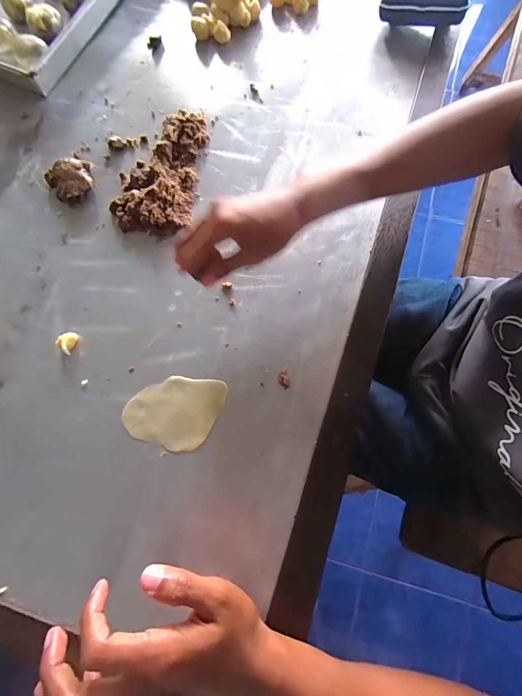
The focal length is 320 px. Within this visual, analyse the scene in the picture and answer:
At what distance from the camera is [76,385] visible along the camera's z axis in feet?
1.15

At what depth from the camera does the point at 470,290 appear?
41.1 centimetres

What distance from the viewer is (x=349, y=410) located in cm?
39.5

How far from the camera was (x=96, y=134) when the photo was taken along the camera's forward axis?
0.41 meters

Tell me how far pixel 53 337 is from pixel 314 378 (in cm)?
28.9

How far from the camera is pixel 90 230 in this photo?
15.41 inches

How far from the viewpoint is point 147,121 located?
0.42 metres

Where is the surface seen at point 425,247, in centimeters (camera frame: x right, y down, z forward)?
(59.6, -36.6, 109.3)

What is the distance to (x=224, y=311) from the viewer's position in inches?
13.95

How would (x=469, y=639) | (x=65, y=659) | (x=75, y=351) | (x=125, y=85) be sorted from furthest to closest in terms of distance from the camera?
(x=469, y=639)
(x=125, y=85)
(x=75, y=351)
(x=65, y=659)

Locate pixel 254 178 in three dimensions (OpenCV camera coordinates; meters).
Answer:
(-0.007, -0.210, 0.388)

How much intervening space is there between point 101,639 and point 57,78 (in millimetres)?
602

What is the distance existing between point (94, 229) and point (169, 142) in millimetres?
138

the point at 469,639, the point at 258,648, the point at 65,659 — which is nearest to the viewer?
the point at 65,659

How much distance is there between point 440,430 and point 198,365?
0.29 m

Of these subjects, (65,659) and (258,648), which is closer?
(65,659)

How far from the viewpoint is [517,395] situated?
0.901 ft

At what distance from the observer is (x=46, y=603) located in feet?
0.99

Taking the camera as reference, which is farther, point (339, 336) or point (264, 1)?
point (264, 1)

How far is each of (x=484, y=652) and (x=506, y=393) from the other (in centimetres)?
110.8

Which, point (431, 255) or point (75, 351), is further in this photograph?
point (431, 255)

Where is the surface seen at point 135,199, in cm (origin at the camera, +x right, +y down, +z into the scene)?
(-14.3, -17.3, 37.4)

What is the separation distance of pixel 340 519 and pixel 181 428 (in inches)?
31.82
